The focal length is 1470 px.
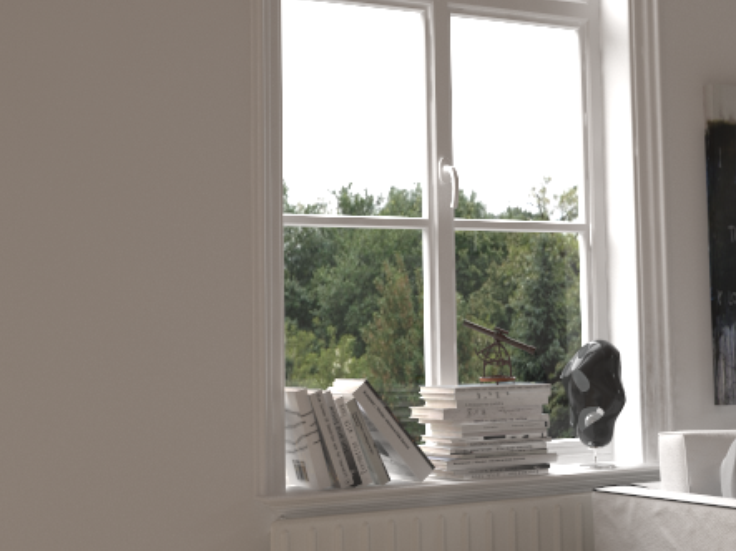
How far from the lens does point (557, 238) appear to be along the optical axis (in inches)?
162

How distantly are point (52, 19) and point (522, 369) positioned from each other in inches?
62.4

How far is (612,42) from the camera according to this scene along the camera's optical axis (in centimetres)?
413

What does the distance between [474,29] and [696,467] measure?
1.34m

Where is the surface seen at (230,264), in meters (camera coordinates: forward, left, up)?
(3.45, 0.32, 0.03)

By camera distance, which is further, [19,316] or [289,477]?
[289,477]

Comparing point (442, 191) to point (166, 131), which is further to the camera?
point (442, 191)

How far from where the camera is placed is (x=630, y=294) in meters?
4.05

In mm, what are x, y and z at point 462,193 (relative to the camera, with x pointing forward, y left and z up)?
(3989, -257, 223)

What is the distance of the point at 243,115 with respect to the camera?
3.48 m

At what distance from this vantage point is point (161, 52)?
3.40 meters

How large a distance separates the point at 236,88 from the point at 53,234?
551 mm

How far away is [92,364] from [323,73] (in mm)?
1007

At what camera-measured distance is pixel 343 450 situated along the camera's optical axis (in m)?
3.54

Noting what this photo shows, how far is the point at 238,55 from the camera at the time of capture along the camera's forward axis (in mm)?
3484

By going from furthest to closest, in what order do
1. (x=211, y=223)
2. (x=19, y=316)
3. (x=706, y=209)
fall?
(x=706, y=209) > (x=211, y=223) > (x=19, y=316)

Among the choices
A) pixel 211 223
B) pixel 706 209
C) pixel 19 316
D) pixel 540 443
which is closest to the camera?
pixel 19 316

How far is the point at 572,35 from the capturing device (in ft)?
13.7

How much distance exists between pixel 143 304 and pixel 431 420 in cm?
85

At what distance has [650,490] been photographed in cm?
355

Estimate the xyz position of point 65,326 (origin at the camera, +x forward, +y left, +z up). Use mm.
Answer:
(3272, 651, -107)

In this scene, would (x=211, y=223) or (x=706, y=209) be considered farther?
(x=706, y=209)

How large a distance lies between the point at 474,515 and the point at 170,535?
747mm
